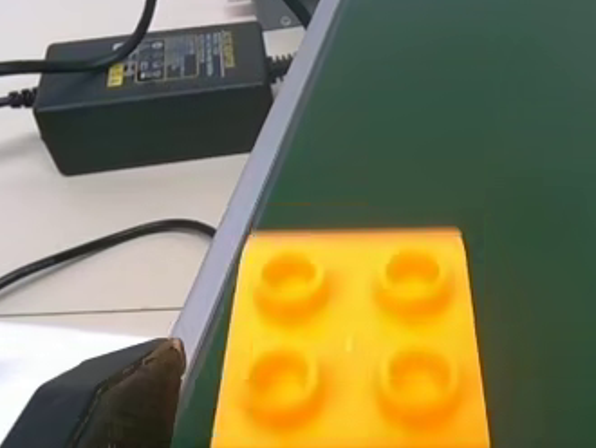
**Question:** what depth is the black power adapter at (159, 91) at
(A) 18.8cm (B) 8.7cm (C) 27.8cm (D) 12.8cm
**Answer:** (C)

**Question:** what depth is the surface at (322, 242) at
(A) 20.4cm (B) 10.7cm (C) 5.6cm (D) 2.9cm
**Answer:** (B)

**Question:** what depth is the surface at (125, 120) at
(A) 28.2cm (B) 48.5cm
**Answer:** (A)

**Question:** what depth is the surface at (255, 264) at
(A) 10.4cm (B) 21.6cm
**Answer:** (A)

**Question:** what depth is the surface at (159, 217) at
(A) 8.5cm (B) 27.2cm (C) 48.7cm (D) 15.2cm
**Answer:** (B)

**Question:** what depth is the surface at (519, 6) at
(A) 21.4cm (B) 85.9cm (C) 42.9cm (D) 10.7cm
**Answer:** (A)

